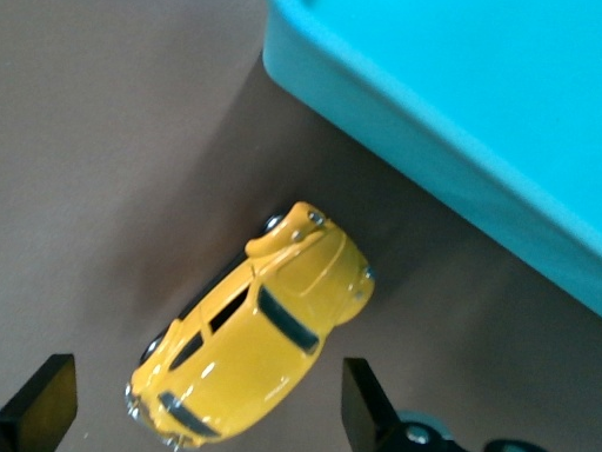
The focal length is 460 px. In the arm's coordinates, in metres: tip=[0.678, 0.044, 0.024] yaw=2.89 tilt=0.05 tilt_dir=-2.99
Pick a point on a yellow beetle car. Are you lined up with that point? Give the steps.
Yellow beetle car: pixel (252, 330)
Going straight down, the gripper lands at: (212, 367)
Error right in the picture: about 0.013 m
Error up in the picture: about 0.016 m
Picture right, in the arm's axes = (cos(yaw), sin(yaw)) = (cos(2.89), sin(2.89)) = (-0.969, 0.249)
Picture up, in the arm's axes = (-sin(yaw), cos(yaw)) = (-0.249, -0.969)
Move = error right * picture right + error up * picture up = 0.013 * (-0.969, 0.249) + 0.016 * (-0.249, -0.969) = (-0.017, -0.012) m
Goal = tip + move = (0.678, 0.044) + (-0.017, -0.012) = (0.661, 0.032) m
Distance to move = sqrt((-0.017)^2 + (-0.012)^2) = 0.021 m
Lined up (within 0.02 m)? 0.021 >= 0.02, so no
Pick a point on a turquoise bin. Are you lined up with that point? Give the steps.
Turquoise bin: pixel (475, 81)
Going straight down, the gripper lands at: (212, 367)
Error right in the picture: about 0.108 m
Error up in the picture: about 0.105 m
Picture right, in the arm's axes = (cos(yaw), sin(yaw)) = (cos(2.89), sin(2.89)) = (-0.969, 0.249)
Picture up, in the arm's axes = (-sin(yaw), cos(yaw)) = (-0.249, -0.969)
Move = error right * picture right + error up * picture up = 0.108 * (-0.969, 0.249) + 0.105 * (-0.249, -0.969) = (-0.131, -0.075) m
Goal = tip + move = (0.678, 0.044) + (-0.131, -0.075) = (0.547, -0.031) m
Distance to move = sqrt((-0.131)^2 + (-0.075)^2) = 0.151 m
Lined up (within 0.02 m)? 0.151 >= 0.02, so no
